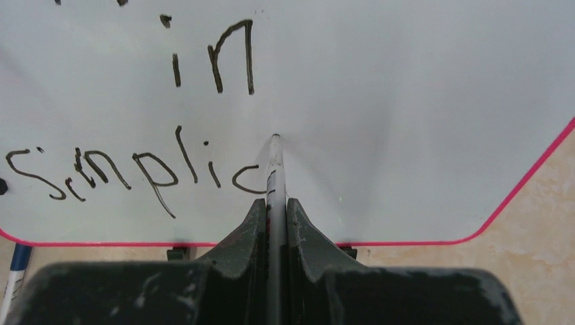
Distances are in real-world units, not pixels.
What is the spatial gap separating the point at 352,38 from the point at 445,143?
10.3 centimetres

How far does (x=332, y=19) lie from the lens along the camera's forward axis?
0.143 meters

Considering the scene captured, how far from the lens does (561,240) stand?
0.304 meters

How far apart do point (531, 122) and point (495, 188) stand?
63 mm

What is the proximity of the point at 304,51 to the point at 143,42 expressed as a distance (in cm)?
8.1

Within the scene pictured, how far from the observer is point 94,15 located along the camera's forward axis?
0.134m

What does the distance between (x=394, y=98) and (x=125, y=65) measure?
150mm

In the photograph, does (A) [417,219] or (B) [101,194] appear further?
(A) [417,219]

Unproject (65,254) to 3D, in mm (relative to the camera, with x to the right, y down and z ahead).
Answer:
(-207, 84, 269)

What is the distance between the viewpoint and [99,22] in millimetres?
136

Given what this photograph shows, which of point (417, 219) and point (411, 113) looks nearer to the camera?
point (411, 113)

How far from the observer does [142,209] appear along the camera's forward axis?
22.4 cm

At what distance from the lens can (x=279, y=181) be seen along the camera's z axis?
15.0 cm

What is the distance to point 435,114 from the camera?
184 millimetres

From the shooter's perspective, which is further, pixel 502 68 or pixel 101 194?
pixel 101 194

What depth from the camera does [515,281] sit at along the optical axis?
296 mm

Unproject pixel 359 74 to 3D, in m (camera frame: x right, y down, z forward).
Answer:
(0.040, -0.050, 0.163)

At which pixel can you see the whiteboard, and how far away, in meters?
[407,101], 0.176 meters
